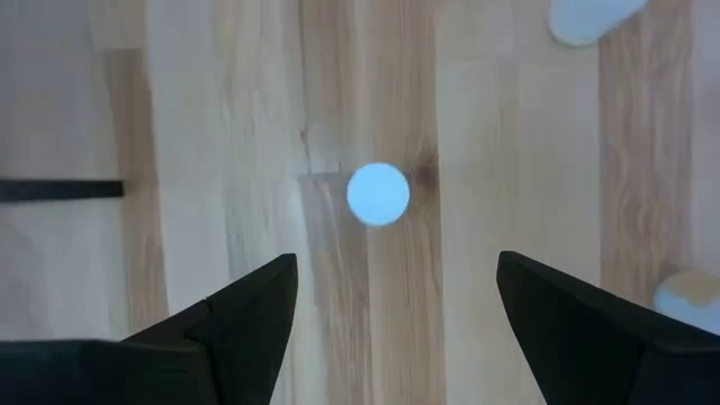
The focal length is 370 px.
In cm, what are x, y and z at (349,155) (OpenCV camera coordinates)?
(-0.8, -3.0, 21.5)

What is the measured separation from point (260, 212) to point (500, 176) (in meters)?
0.14

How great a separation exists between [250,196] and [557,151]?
7.12 inches

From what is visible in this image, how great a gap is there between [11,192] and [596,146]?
29.5cm

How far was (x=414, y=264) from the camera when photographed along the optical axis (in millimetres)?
216

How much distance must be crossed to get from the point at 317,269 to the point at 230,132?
0.327ft

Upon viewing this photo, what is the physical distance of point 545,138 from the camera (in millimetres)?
203

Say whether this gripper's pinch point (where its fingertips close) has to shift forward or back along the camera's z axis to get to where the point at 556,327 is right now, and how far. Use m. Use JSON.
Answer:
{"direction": "back", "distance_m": 0.031}

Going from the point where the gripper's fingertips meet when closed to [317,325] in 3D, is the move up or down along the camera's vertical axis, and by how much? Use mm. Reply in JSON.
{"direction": "down", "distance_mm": 55}

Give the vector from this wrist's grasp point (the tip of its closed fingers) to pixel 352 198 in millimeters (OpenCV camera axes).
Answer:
(-15, -22, 44)

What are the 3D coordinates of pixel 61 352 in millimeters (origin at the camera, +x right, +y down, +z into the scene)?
(-30, 14, 36)

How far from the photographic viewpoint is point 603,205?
0.20 meters

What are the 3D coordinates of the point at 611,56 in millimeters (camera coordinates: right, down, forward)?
(135, -81, 196)

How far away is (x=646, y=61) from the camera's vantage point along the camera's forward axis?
19.4cm

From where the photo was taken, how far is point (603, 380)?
2.59 inches

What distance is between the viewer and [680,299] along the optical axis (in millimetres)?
183

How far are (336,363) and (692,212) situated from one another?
0.22m

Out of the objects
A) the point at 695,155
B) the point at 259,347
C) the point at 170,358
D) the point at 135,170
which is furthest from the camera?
the point at 135,170

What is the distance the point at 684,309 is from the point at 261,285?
210 mm

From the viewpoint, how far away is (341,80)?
0.21 m

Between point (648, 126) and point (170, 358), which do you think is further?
point (648, 126)

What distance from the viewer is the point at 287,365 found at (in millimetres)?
229

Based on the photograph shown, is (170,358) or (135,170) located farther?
(135,170)

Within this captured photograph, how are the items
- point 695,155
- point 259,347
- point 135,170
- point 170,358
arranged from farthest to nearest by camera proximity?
point 135,170, point 695,155, point 259,347, point 170,358

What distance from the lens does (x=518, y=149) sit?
0.671 feet

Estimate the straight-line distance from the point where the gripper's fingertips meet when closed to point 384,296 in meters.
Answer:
0.12

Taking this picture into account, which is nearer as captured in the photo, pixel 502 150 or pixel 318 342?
pixel 502 150
